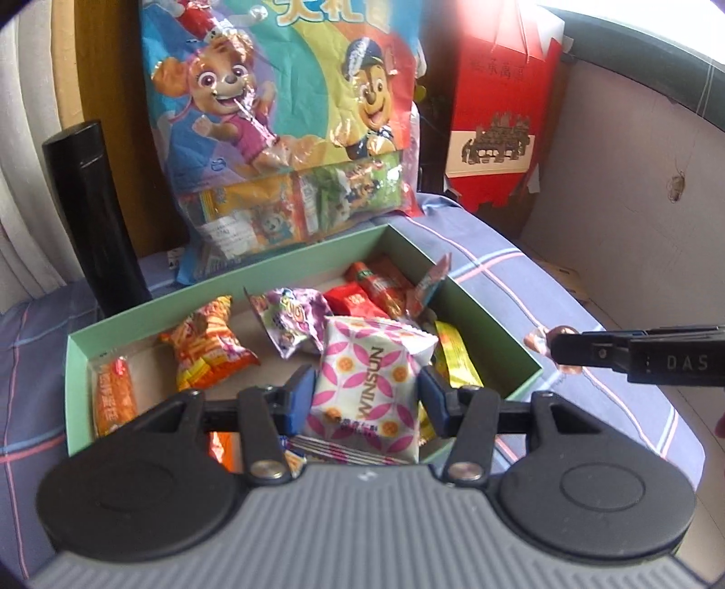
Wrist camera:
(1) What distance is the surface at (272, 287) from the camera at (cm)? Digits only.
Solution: 35.2
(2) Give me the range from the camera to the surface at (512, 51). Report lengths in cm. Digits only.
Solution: 64.6
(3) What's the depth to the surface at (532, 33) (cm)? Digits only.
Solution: 64.5
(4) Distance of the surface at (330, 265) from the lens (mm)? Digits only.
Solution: 380
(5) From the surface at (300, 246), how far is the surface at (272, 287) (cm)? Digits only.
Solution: 9.9
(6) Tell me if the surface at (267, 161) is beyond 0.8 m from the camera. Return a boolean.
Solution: False
